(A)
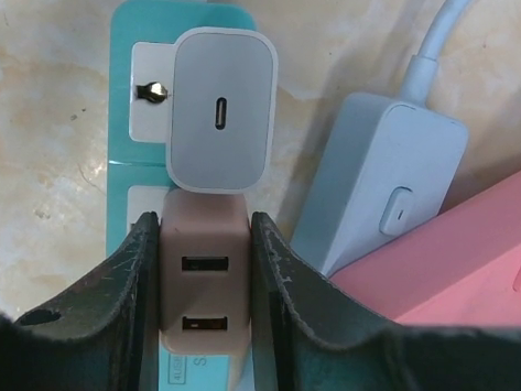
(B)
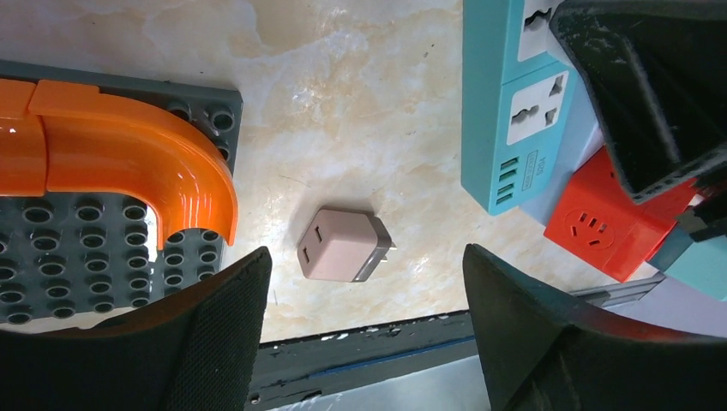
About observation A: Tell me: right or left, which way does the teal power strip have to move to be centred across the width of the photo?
Right.
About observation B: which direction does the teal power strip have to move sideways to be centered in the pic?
Left.
